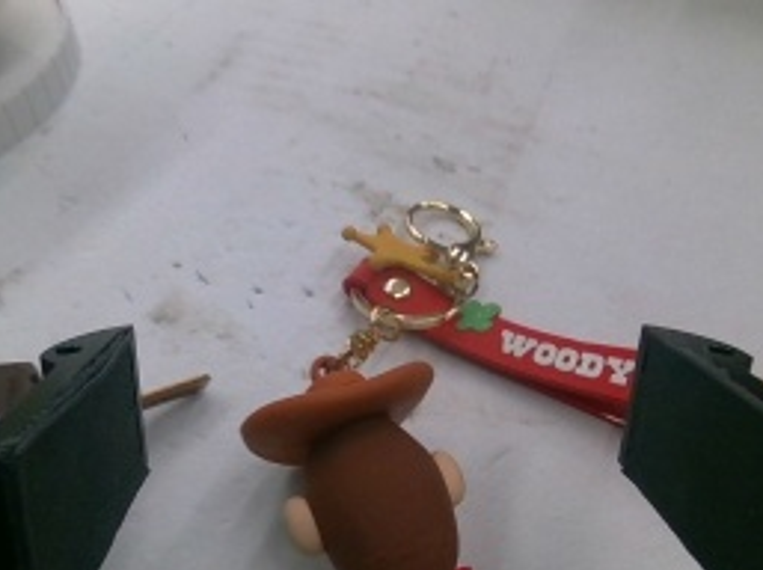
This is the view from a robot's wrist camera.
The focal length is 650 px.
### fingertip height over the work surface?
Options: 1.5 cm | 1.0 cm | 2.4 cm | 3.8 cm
3.8 cm

